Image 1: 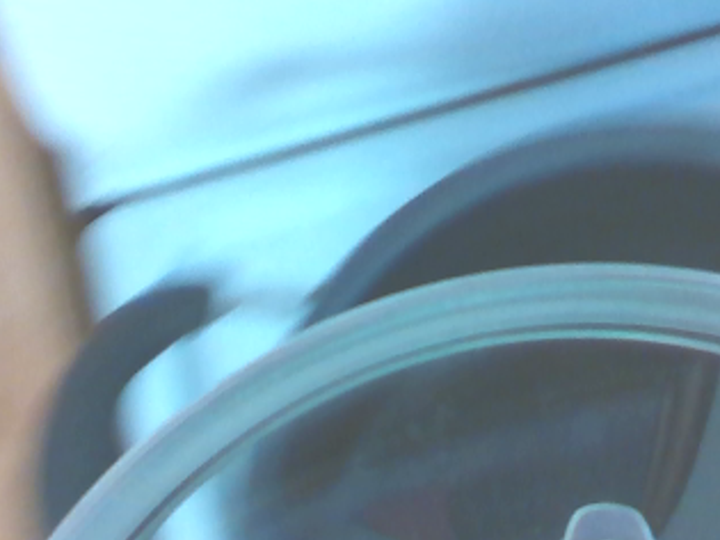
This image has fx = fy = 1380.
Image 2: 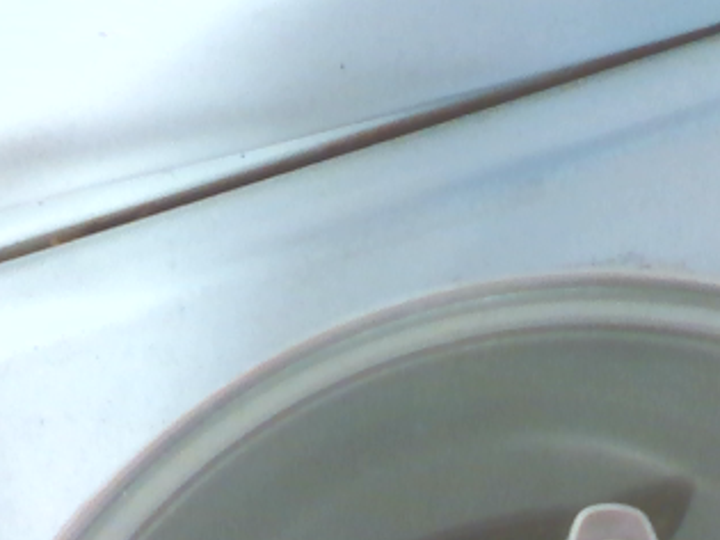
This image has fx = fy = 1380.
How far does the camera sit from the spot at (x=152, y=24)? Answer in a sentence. The spot at (x=152, y=24) appears at a camera distance of 23cm.
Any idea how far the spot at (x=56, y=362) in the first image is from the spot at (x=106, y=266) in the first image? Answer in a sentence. The spot at (x=56, y=362) in the first image and the spot at (x=106, y=266) in the first image are 3cm apart.
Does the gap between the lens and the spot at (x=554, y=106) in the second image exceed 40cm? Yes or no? No
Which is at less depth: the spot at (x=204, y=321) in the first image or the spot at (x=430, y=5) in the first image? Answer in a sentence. Comparing how far the spot at (x=204, y=321) in the first image and the spot at (x=430, y=5) in the first image are from the camera, the nearer is the spot at (x=204, y=321) in the first image.
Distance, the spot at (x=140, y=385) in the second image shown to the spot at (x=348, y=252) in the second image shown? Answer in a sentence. A string stretched from the spot at (x=140, y=385) in the second image shown to the spot at (x=348, y=252) in the second image shown would measure 5cm.
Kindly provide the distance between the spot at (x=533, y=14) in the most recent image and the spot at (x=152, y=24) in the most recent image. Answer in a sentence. The spot at (x=533, y=14) in the most recent image and the spot at (x=152, y=24) in the most recent image are 7cm apart.
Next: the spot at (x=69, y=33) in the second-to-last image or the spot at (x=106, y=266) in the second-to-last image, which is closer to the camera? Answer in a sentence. The spot at (x=69, y=33) in the second-to-last image and the spot at (x=106, y=266) in the second-to-last image differ in depth, and the closer of them is the spot at (x=69, y=33) in the second-to-last image.
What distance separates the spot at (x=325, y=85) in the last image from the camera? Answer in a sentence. The estimated depth of the spot at (x=325, y=85) in the last image from the camera is 26cm.
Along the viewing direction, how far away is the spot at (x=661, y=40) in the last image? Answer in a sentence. The spot at (x=661, y=40) in the last image appears at a camera distance of 28cm.
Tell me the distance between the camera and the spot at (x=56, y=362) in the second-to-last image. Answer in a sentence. From where the picture was taken, the spot at (x=56, y=362) in the second-to-last image is about 36cm away.
